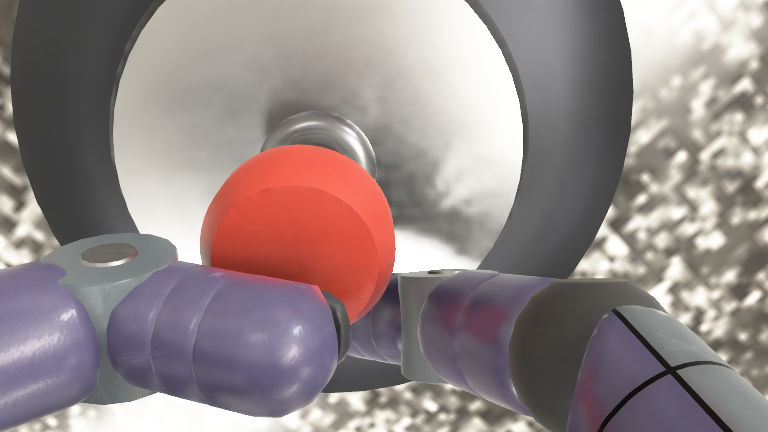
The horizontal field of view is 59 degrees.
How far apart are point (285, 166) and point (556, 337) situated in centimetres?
4.7

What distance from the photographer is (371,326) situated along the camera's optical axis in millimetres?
133

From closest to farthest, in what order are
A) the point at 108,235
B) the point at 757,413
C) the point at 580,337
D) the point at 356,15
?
the point at 757,413, the point at 580,337, the point at 108,235, the point at 356,15

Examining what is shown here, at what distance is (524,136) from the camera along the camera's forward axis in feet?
0.570

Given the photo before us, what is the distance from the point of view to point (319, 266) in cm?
10.5

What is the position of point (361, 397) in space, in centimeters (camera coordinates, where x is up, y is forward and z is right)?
(-7.0, 25.8, -0.9)

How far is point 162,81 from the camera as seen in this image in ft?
0.540

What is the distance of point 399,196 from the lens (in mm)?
176

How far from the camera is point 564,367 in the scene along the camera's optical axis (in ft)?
0.274

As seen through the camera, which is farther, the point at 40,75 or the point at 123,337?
the point at 40,75

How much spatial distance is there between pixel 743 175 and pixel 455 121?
125mm

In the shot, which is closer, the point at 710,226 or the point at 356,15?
the point at 356,15

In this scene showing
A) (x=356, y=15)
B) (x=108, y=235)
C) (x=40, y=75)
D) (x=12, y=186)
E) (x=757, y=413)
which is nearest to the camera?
(x=757, y=413)

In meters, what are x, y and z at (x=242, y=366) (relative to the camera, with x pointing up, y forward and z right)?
(-0.019, 0.085, -0.018)

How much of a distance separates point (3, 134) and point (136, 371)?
16.6 centimetres

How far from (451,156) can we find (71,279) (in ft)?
0.341

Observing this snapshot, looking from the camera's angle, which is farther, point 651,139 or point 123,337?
point 651,139

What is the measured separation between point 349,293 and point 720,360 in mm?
54

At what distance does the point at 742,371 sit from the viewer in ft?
0.853

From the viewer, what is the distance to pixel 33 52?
193 mm

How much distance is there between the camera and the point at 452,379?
0.369 feet

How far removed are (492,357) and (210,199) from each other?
0.102m

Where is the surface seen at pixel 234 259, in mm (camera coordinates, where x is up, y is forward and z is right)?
(-7, 104, -23)
